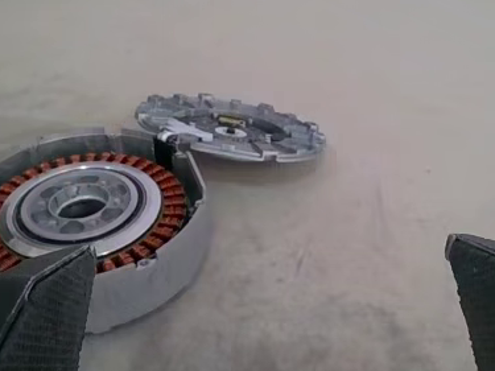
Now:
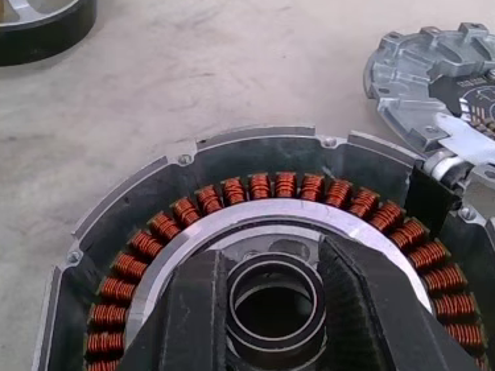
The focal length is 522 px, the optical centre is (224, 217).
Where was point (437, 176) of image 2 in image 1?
[163, 139]
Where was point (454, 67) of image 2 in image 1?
[192, 111]
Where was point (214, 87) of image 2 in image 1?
hidden
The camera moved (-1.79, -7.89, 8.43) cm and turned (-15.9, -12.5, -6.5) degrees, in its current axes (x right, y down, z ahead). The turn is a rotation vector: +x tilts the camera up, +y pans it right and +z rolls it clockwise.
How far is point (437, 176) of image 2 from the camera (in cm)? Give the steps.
In image 1: (163, 139)
Lens distortion: small
Corrected for the turn = (163, 139) rotated by (15.9, 12.5, 6.5) degrees = (296, -21)
Parallax in y = -21 - 176 = -197 px
Pixels from centre = -21 - 217 = -238 px
Depth = (focal length × move down - pixels from centre × move ahead) / parallax = (522 × (-7.89) - (-238) × 8.43) / (-197) = (-4118.58 - (-2006.34)) / (-197) = -2112.24 / (-197) = 10.7 cm
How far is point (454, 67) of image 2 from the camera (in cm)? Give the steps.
In image 1: (192, 111)
Lens distortion: small
Corrected for the turn = (192, 111) rotated by (15.9, 12.5, 6.5) degrees = (333, -53)
Parallax in x = 333 - 454 = -121 px
Pixels from centre = 333 - 224 = 109 px
Depth = (focal length × move right - pixels from centre × move ahead) / parallax = (522 × (-1.79) - 109 × 8.43) / (-121) = (-934.38 - 918.87) / (-121) = -1853.25 / (-121) = 15.3 cm
